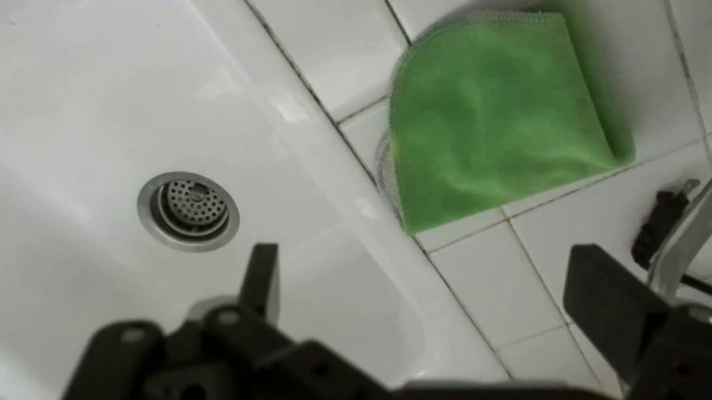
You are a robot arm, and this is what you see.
Which way should the wrist camera pan, right or left, to push the folded green cloth at (x=499, y=120) out of the image soonest?
(1) left
(2) right
1
If this picture were projected onto a screen, which side would the white sink at (x=35, y=128) be on for the audience in front: left or right?
(1) right
(2) left
2
Which direction, left or right, would you tug the folded green cloth at (x=499, y=120) to get it farther from the middle of the image?
(1) right
(2) left
1
